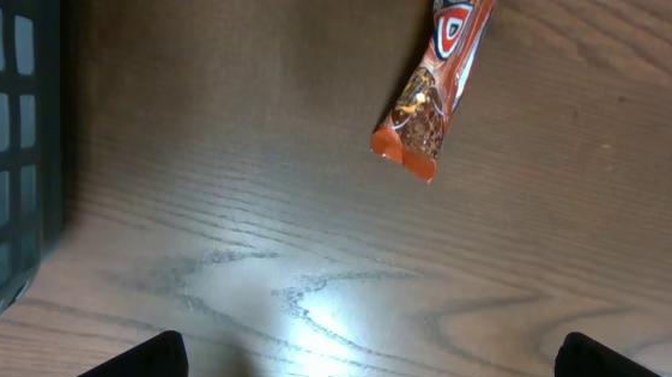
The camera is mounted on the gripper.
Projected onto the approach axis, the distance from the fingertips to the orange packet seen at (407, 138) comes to 0.179 m.
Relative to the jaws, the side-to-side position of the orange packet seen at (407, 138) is 0.025 m to the right.
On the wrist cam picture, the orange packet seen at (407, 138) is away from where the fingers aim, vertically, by 0.006 m up.
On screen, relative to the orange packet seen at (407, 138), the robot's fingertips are lower.
